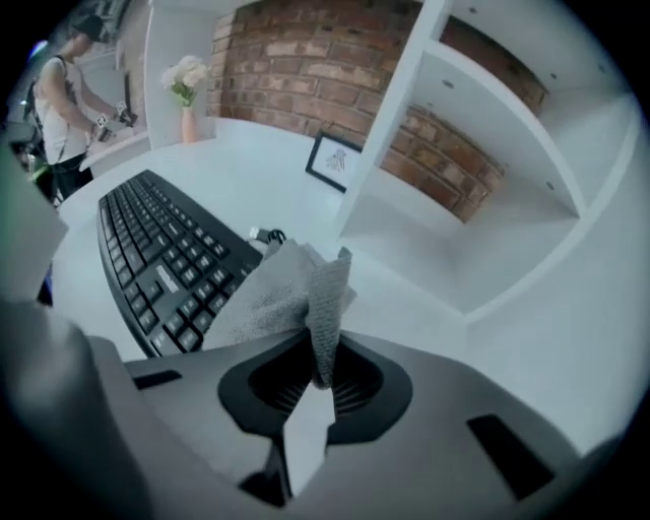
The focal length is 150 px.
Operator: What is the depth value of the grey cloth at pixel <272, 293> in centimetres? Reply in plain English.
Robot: It's 12.3 cm away.
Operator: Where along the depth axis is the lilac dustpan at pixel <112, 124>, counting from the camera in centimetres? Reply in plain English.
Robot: I can't find the lilac dustpan in this picture.
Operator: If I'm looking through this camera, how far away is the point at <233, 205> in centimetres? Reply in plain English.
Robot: I'd say 22.1 cm.
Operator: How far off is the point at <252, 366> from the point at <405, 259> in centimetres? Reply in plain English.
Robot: Roughly 26.9 cm.
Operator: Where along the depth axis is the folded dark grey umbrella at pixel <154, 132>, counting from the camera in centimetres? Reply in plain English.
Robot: I can't spot any folded dark grey umbrella.
